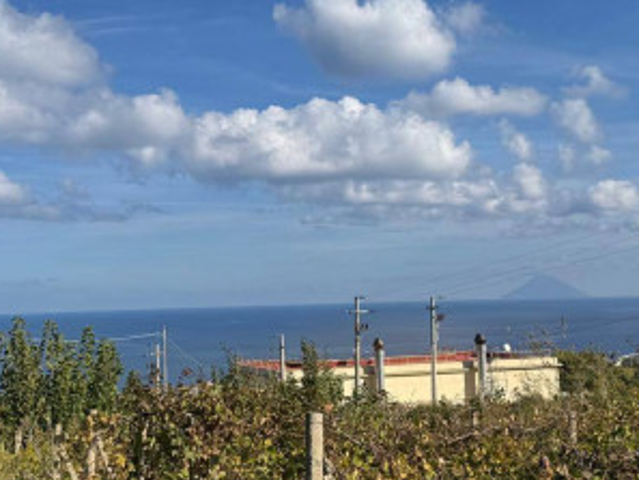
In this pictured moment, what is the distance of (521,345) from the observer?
1782 centimetres

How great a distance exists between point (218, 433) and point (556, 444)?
275 centimetres

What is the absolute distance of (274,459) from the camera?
7.34 meters

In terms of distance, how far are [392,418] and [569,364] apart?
6.73 meters

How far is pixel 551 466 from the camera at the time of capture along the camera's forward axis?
539 cm

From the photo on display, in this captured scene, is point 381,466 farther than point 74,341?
No

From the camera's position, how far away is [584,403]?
8071mm

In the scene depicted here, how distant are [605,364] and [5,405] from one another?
32.5ft

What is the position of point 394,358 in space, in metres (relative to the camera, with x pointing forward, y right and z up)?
(45.65, 3.61, -5.78)

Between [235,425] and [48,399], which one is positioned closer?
[235,425]

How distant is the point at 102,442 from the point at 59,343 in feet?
15.9

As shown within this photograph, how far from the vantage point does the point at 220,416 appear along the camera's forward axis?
7.46 m

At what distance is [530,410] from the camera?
8.45m

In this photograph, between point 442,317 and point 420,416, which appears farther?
point 442,317

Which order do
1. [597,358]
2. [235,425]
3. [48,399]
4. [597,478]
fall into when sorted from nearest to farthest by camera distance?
[597,478] → [235,425] → [48,399] → [597,358]

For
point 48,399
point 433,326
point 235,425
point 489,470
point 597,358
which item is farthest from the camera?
point 433,326

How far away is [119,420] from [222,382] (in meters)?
1.62

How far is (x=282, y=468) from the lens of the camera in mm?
7363

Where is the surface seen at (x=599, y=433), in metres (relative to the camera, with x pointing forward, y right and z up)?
(6.41, 1.88, -1.31)

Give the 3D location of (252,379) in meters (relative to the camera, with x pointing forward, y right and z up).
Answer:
(10.00, -0.72, -1.50)

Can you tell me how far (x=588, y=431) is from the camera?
6568 mm

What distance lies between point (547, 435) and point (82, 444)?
5.43m

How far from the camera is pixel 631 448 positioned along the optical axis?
17.5 ft
